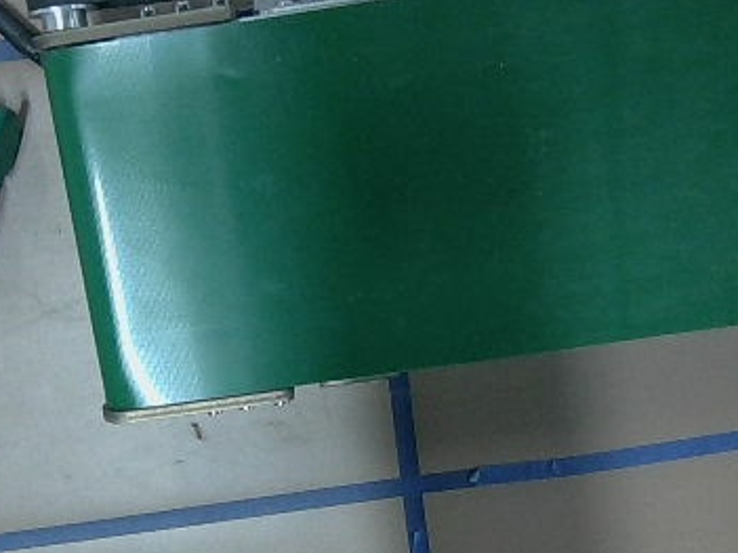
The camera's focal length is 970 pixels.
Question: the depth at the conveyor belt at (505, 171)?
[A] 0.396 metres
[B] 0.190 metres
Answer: A

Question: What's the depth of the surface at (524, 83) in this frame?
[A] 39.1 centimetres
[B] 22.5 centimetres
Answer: A

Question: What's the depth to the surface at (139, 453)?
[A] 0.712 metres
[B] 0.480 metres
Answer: B

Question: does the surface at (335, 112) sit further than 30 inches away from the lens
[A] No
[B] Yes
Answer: A

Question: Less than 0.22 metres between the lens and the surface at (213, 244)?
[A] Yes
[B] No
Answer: B

